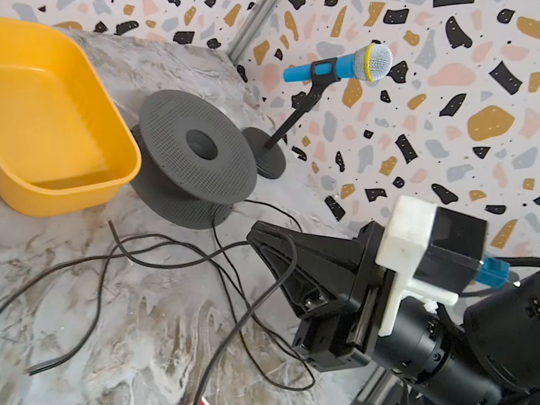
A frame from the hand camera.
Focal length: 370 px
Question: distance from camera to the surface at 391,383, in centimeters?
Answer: Depth: 64.3cm.

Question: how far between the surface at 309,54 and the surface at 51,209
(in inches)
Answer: About 26.2in, straight-line.

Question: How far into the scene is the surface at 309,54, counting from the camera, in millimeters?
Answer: 866mm from the camera.

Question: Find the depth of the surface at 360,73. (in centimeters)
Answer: Looks like 60.7cm.

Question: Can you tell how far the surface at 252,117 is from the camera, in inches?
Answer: I'd estimate 32.1in.

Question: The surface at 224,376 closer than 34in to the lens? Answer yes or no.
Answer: Yes.

